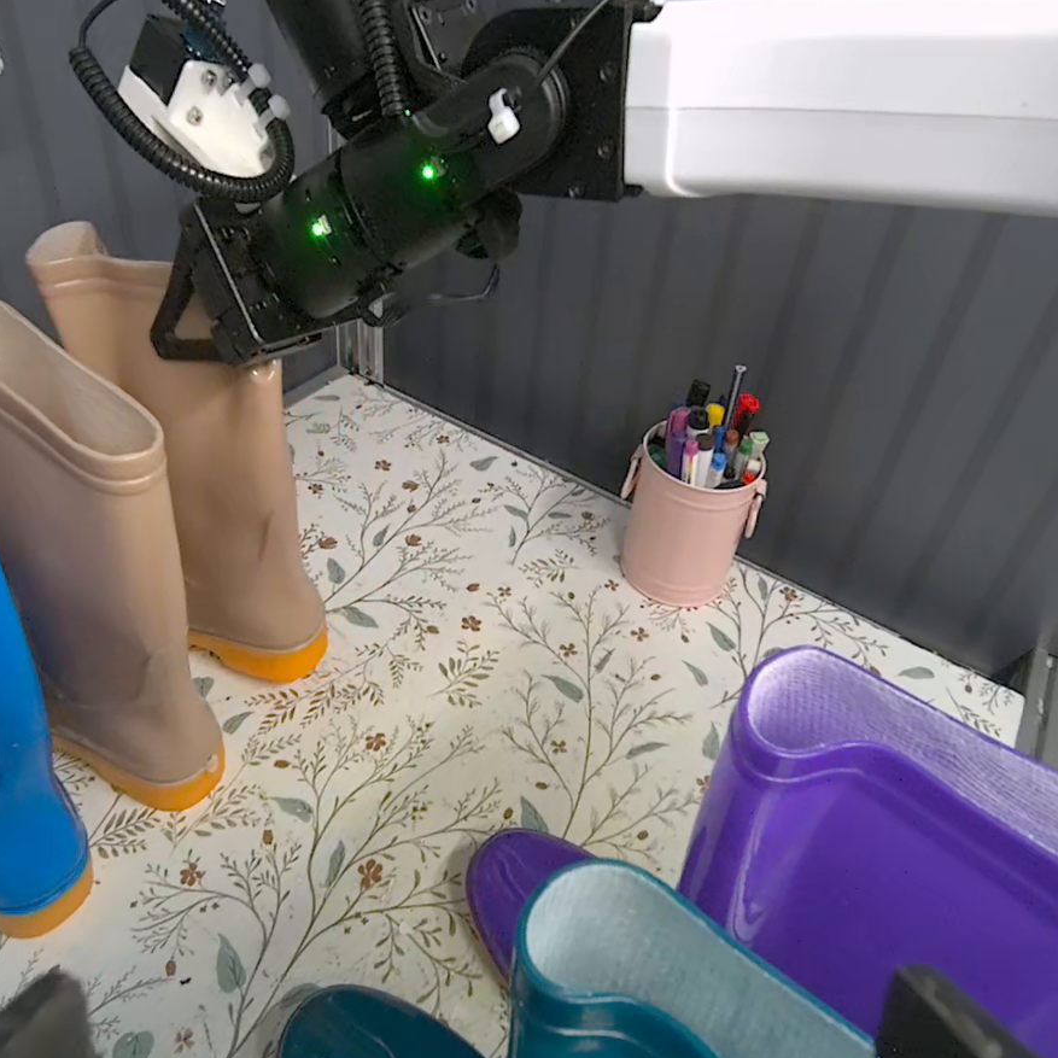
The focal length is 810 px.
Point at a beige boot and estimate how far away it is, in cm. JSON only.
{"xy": [64, 450], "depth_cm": 33.6}
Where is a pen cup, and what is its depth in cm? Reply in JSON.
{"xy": [684, 531], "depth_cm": 63.5}
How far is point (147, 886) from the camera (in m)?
0.476
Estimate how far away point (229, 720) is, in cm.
56.4
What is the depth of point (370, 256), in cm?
35.7
